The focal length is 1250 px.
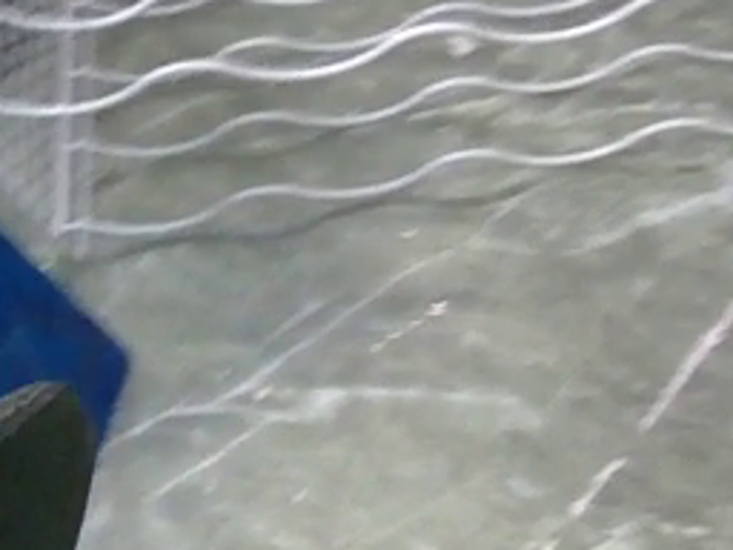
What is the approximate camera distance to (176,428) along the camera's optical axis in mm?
539

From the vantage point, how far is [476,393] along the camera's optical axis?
51.6cm

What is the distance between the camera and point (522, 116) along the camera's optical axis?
56.6cm

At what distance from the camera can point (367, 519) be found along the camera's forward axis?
50.4cm

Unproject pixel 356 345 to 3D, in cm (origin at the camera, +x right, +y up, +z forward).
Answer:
(-0.3, -3.0, 53.7)

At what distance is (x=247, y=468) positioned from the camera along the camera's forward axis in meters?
0.524

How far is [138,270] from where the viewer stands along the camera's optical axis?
0.575 metres

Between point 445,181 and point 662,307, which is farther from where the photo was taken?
point 445,181

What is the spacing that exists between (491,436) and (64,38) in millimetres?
300

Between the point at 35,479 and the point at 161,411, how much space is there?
16.11 inches

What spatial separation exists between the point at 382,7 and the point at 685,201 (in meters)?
0.180

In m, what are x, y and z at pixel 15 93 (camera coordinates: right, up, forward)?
(-0.170, 0.089, 0.628)

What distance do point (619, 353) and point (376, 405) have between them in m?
0.104

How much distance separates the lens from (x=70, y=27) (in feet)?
2.032

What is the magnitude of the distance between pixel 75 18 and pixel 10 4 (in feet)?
0.103

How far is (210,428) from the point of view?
0.536 meters

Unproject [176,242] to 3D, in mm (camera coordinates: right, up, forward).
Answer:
(-85, 15, 576)

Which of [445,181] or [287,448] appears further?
[445,181]

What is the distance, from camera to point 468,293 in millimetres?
537

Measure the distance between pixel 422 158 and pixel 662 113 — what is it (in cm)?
11.1
